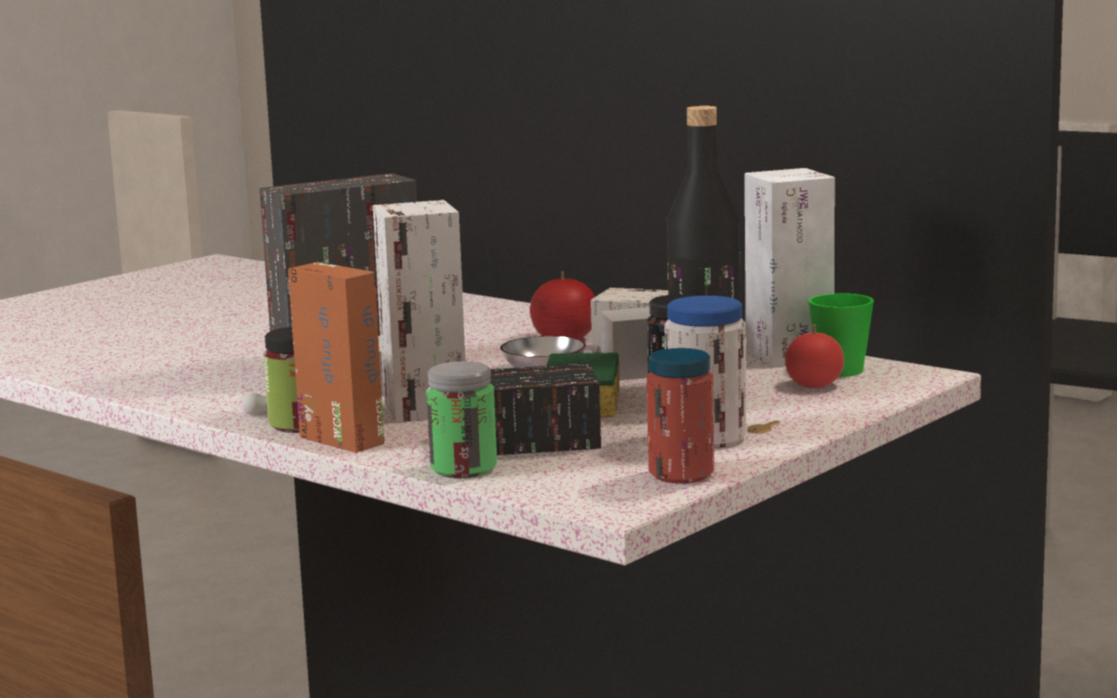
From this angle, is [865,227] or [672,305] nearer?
[672,305]

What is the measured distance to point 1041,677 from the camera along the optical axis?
318.3 cm

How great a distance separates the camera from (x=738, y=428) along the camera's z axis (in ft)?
5.731

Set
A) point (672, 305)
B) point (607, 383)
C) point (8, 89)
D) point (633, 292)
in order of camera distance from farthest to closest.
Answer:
1. point (8, 89)
2. point (633, 292)
3. point (607, 383)
4. point (672, 305)

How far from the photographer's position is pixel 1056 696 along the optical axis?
10.194 ft

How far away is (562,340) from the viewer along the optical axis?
6.800ft

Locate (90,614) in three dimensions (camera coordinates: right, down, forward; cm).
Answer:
(-70.1, 39.8, 273.4)

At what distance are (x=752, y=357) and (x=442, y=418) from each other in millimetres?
529

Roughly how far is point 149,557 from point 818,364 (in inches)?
92.66

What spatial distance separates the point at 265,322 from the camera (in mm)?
2331

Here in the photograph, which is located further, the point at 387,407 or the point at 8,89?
the point at 8,89

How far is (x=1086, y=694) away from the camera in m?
3.113

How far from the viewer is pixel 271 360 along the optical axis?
182.5 centimetres

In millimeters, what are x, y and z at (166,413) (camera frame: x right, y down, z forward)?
(-414, 68, 1930)

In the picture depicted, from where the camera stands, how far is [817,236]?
2007 millimetres

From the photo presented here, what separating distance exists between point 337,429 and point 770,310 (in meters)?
0.522

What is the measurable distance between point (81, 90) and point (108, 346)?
12.572 feet

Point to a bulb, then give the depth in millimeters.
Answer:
(254, 404), 1897 millimeters
